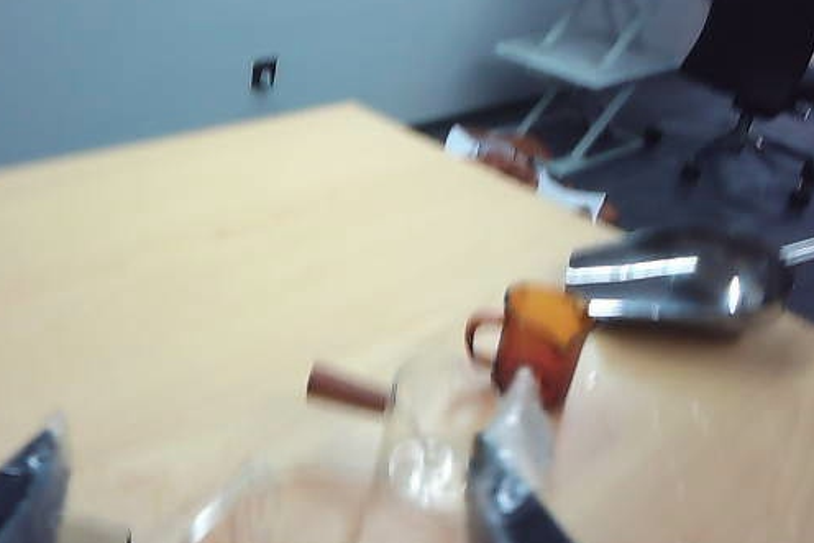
Pulling the cup to centre it in the picture: is the trailing edge its right or left side?
Answer:
Right.
Which side of the brown handle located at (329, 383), left or right in the camera view, faces away from the cup?
Answer:
Left.
